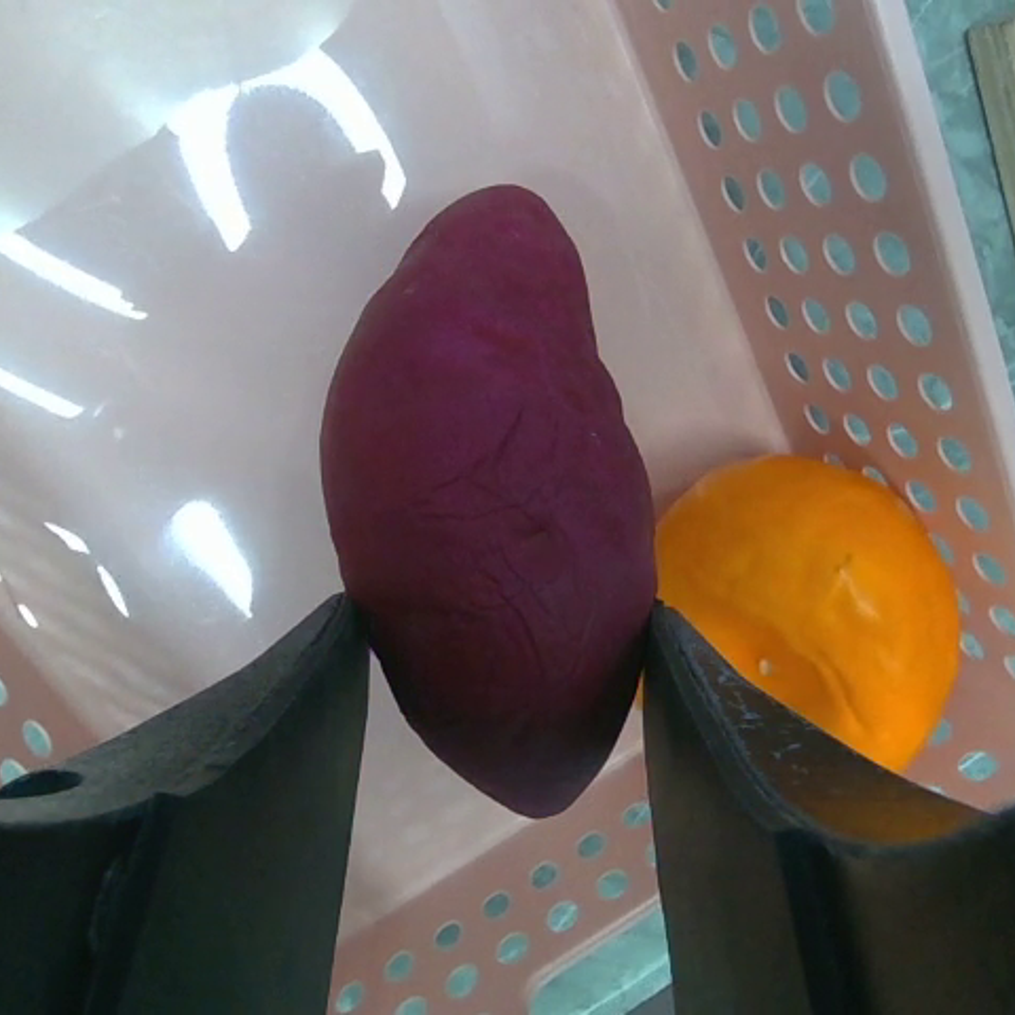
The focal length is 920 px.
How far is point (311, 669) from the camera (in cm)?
10.8
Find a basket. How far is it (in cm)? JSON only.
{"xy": [7, 316], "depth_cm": 18.9}
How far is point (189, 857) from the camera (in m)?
0.07
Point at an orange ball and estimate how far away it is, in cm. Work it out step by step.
Position in the image: (804, 576)
Endpoints: (683, 497), (954, 674)
Size in the image = √((954 − 683)² + (674 − 497)²) = 324 px
Physical size ≈ 6.9 cm
Depth = focal length × physical size / size in the image = 920 × 6.9 / 324 = 19.6 cm
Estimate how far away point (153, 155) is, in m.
0.19
